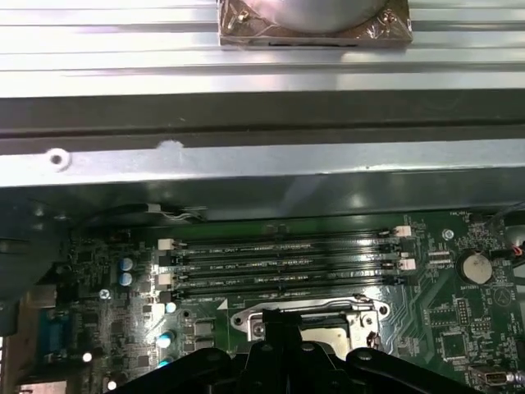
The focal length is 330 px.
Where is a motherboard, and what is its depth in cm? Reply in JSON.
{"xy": [416, 287], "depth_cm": 21.8}
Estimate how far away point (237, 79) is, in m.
0.259
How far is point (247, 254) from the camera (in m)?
0.214
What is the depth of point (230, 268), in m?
0.212
